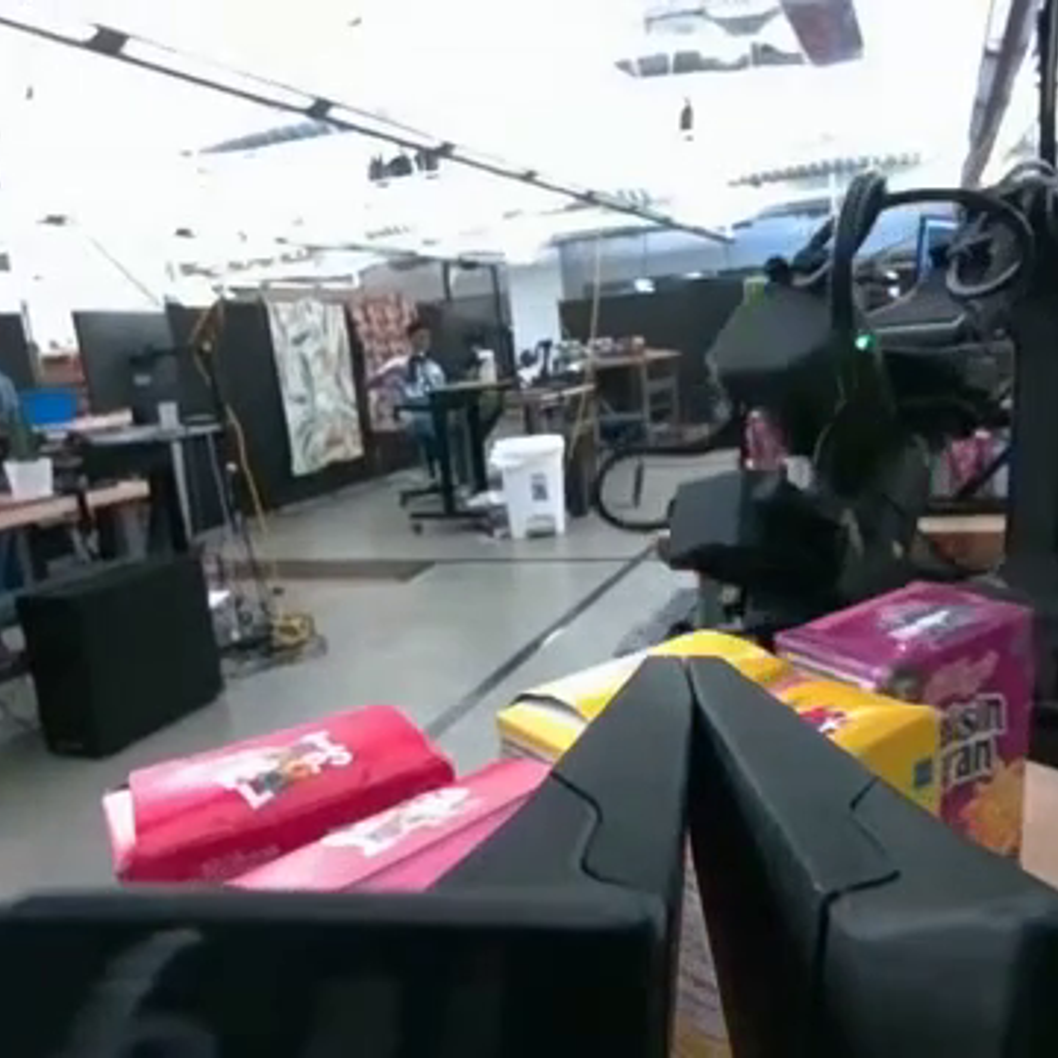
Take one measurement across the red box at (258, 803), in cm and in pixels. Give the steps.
True size: about 7.0 cm
Opposite edges: (112, 844), (438, 754)
Size in the image = sqrt((438 - 112)^2 + (844 - 754)^2) = 338 px
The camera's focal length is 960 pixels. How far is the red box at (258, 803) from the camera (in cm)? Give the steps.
Depth = focal length * true size / size in the image = 960 * 7.0 / 338 = 19.9 cm
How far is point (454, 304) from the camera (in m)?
5.79
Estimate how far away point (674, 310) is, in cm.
571.7
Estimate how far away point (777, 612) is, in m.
0.38
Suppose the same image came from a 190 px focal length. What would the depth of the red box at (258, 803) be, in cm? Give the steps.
Depth = focal length * true size / size in the image = 190 * 7.0 / 338 = 3.9 cm
